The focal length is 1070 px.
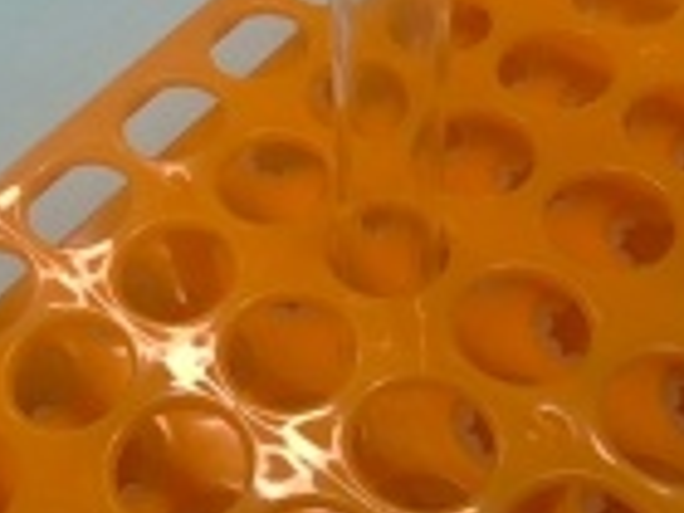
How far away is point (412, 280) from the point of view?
0.522 ft

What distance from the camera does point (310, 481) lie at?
141 millimetres

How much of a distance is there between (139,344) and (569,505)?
6.0 centimetres

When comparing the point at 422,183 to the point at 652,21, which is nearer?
the point at 422,183

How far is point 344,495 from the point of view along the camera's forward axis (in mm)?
140

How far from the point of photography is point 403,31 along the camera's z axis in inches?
5.19

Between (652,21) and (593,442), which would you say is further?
(652,21)

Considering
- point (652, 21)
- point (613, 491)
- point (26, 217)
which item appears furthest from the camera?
point (652, 21)

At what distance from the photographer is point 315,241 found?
163 mm

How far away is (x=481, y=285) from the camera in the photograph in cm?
15.8

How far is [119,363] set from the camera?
0.503 ft

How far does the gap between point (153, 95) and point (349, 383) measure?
0.066 m

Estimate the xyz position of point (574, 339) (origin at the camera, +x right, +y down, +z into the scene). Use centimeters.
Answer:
(3.1, 1.1, 15.6)

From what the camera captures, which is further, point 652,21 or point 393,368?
point 652,21

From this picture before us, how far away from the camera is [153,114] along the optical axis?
0.619ft

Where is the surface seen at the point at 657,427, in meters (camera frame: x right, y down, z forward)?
(0.039, 0.021, 0.147)

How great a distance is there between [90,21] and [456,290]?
0.152 meters

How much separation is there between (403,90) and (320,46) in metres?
0.051

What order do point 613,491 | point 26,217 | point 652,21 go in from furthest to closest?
point 652,21 > point 26,217 > point 613,491

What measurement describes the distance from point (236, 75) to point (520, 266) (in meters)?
0.067

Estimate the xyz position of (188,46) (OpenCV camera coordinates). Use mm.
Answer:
(-28, -38, 190)

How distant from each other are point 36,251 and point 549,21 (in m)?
0.095

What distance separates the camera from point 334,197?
16.4 centimetres
